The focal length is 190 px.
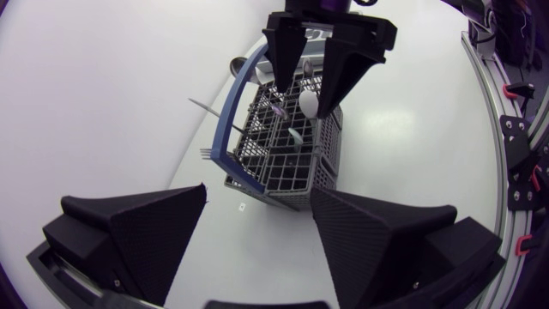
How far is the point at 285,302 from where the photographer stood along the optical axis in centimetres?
24.6

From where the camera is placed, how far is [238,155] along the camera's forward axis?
12.47 inches

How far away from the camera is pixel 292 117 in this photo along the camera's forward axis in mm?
291

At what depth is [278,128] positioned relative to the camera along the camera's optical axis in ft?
0.979

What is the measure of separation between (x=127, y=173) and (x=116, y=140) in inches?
4.66

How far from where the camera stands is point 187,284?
365mm

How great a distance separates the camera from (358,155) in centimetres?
32.3

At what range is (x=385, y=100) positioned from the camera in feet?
1.120

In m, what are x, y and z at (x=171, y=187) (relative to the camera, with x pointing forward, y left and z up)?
(0.618, 0.335, -0.168)

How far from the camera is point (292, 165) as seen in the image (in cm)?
24.8

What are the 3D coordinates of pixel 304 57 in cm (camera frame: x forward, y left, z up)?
(49.4, -10.6, 22.6)

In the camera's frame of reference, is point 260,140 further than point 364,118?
No

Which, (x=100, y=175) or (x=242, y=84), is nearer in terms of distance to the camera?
(x=242, y=84)

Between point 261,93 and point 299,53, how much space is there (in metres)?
0.167

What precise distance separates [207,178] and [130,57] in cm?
49.0

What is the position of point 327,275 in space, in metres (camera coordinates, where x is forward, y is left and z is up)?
(0.242, -0.096, -0.213)

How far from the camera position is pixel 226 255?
0.361 metres

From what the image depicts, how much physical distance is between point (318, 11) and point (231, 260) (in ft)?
1.440

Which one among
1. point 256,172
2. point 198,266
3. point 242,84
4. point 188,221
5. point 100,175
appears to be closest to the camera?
point 188,221

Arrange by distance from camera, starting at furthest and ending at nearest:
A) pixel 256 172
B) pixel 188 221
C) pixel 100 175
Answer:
pixel 100 175 → pixel 256 172 → pixel 188 221

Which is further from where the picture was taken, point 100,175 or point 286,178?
point 100,175

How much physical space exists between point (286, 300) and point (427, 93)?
0.471m

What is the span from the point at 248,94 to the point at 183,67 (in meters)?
0.291
